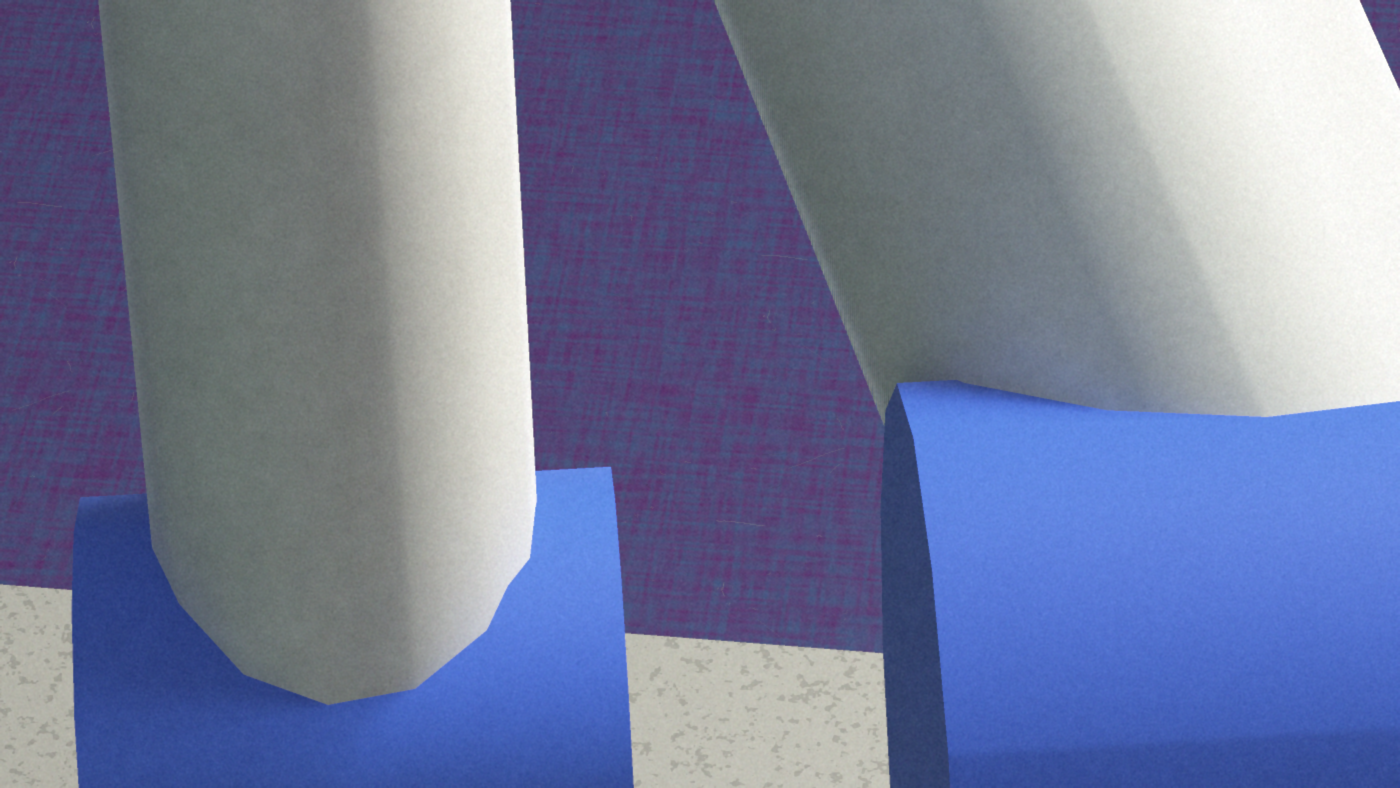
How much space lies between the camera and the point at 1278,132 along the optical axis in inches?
21.25

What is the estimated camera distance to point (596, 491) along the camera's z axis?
0.892 meters

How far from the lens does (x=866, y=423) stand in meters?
2.266

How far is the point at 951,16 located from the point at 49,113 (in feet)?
6.249

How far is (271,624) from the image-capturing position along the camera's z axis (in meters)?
0.859

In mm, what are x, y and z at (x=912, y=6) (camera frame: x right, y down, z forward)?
(22, -40, 548)

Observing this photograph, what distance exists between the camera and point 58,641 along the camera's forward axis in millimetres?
1118

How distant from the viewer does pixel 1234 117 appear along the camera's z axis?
540 millimetres

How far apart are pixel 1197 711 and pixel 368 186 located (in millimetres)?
330

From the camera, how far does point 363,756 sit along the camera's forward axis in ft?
2.839

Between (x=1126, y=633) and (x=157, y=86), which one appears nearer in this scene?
(x=1126, y=633)

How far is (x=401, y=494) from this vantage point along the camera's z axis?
2.776ft

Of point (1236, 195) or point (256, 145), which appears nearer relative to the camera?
point (1236, 195)

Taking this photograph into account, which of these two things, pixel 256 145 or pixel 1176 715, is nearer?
pixel 1176 715

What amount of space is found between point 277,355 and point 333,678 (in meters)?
0.061

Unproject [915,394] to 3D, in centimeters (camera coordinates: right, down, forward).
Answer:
(2.2, 0.0, 53.9)

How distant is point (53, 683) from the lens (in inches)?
43.69

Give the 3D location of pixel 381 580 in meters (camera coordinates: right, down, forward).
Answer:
(-0.051, 0.030, 0.854)

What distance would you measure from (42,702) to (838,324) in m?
1.225

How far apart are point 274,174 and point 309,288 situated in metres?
0.021

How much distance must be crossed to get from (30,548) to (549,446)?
8.72 inches
